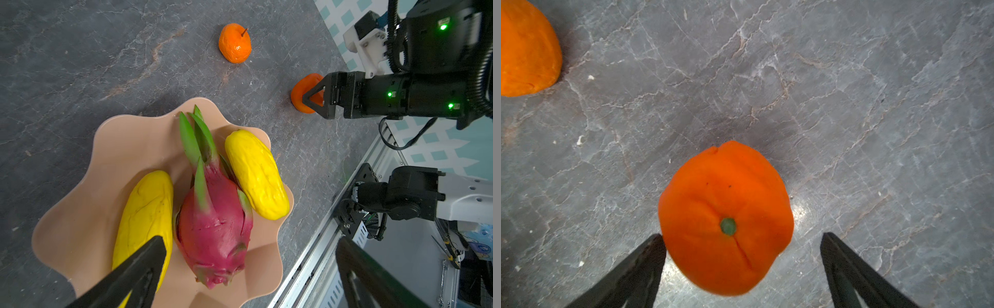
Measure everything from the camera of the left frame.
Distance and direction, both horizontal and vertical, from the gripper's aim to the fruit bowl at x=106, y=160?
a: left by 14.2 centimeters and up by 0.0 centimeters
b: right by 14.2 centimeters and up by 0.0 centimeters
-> a
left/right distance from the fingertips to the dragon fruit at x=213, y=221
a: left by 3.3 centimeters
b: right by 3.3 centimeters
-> a
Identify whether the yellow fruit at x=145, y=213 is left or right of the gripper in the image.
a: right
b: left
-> b
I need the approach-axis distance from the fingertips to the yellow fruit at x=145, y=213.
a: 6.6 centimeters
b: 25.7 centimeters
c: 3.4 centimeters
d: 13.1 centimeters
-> a
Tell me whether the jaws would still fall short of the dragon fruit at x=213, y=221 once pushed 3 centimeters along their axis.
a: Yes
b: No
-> a
